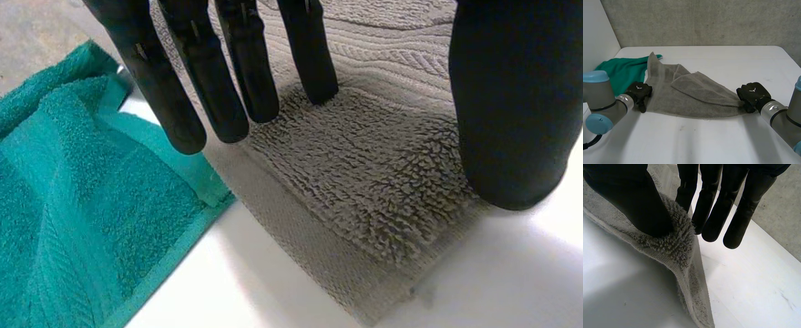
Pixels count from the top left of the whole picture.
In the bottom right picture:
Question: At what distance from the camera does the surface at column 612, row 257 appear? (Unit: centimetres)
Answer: Close to 15.0 cm.

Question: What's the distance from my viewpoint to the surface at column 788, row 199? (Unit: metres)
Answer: Close to 0.541 m.

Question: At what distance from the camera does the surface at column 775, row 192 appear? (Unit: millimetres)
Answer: Maybe 560 mm.

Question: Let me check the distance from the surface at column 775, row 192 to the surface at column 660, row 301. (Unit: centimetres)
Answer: Around 63.5 cm, point to point.

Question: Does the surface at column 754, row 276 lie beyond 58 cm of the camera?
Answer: Nope.

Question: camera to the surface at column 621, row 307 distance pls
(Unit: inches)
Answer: Somewhere near 4.8 in.

